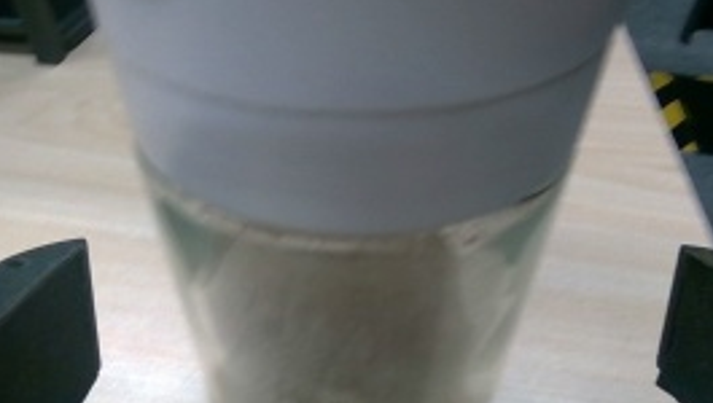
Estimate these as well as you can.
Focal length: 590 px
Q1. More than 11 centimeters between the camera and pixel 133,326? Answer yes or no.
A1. yes

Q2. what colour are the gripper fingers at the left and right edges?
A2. Black or very dark grey

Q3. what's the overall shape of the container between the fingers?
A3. Round, tapering towards the bottom

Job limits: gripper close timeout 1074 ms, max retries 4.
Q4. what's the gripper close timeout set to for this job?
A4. 1074 ms

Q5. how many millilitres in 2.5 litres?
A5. 2.5 litres is 2500 millilitres.

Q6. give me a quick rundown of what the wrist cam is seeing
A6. A clear container with a plain grey-white upper part fills the middle of the view, slightly blurred, with a dark gripper finger on either side. It's over a light wood-look surface. Some dark items and a bit of yellow and black striped marking show in the background.

